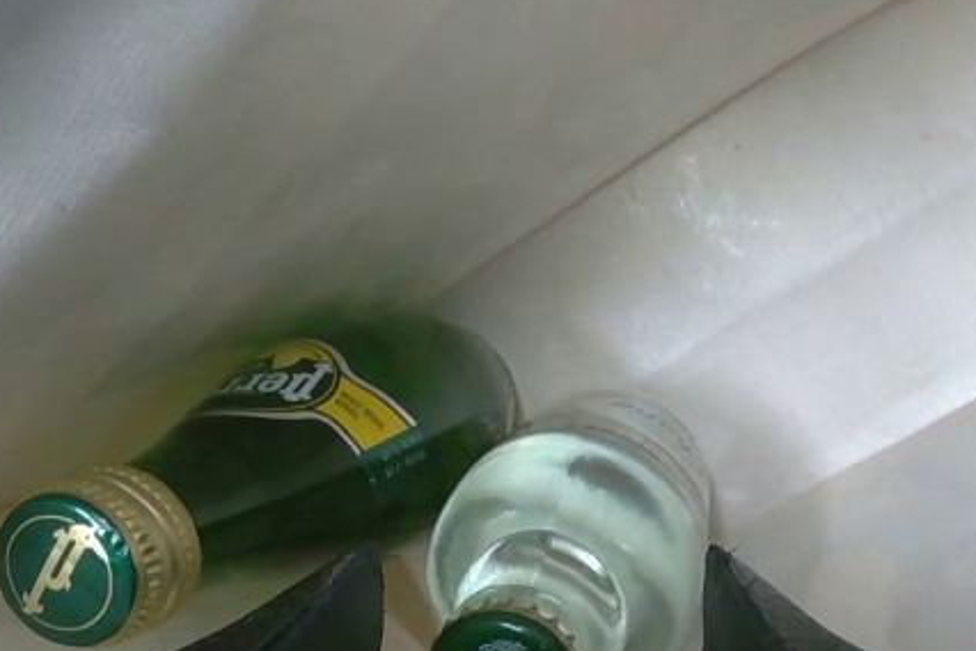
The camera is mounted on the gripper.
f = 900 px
Prompt: Pick the one closer to the gripper's fingertips: the bottle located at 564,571 or the shiny cap located at 97,555? Answer in JSON.
Response: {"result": "bottle"}

Prompt: Looking at the picture, are the fingertips to the right or to the left of the canvas bag located at 901,193? Answer in JSON.
Response: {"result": "left"}

Prompt: Is it true that advancing the gripper 6 cm would make its fingertips undershoot the canvas bag located at 901,193? Answer in JSON.
Response: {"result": true}

